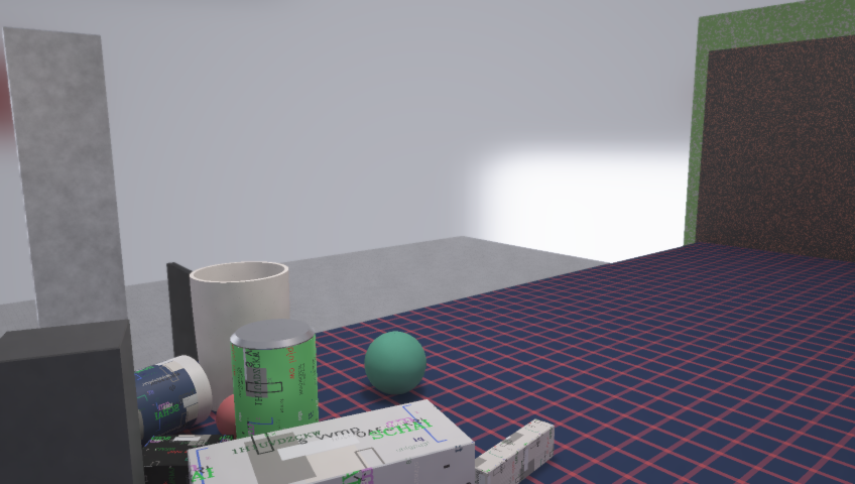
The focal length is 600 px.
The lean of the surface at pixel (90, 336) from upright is 90 degrees.
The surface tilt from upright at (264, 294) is 0 degrees.
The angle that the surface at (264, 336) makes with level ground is 0 degrees.
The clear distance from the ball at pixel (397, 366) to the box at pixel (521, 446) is 5.7 in.
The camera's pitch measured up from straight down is 80 degrees.
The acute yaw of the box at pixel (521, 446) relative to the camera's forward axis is 41 degrees.
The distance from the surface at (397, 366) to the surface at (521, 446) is 6.9 in.
